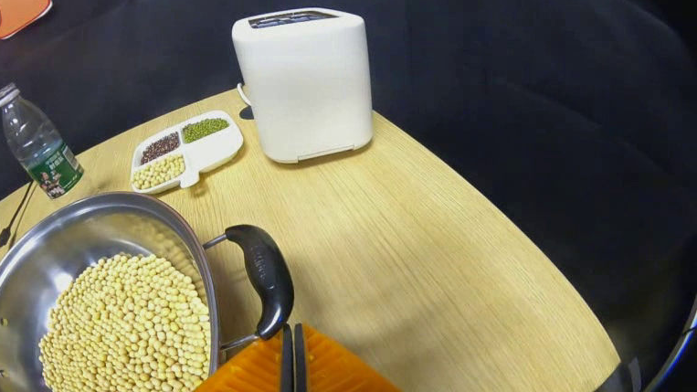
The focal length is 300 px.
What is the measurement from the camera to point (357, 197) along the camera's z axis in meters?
0.263

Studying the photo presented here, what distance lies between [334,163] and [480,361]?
9.65 inches

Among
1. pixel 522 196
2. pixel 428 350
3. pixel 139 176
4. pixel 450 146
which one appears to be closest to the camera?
pixel 428 350

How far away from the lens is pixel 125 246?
205 millimetres

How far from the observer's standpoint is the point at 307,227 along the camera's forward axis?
9.48 inches

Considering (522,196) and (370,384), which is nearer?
(370,384)

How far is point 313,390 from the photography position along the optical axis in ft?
0.266

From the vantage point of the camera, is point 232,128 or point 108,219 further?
point 232,128

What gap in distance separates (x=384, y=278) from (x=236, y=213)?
149mm

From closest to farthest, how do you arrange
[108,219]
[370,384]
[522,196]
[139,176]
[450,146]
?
[370,384], [108,219], [139,176], [522,196], [450,146]

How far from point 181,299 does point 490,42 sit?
0.700m

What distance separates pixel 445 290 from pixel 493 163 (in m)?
0.568

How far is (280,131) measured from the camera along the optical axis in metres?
0.259

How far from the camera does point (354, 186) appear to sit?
0.273 meters

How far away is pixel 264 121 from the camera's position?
255mm

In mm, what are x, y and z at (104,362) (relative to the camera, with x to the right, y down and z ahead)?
(-175, 148, 126)

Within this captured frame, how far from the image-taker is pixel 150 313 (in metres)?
0.167

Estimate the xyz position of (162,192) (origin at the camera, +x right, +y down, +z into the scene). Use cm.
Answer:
(-21.2, -0.6, 28.7)

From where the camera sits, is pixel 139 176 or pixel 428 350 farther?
pixel 139 176

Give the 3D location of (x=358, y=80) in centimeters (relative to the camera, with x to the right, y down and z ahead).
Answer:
(1.4, -11.7, 24.5)

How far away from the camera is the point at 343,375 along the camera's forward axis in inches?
3.63

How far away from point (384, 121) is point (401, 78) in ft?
1.438

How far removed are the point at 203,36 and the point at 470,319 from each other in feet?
2.194
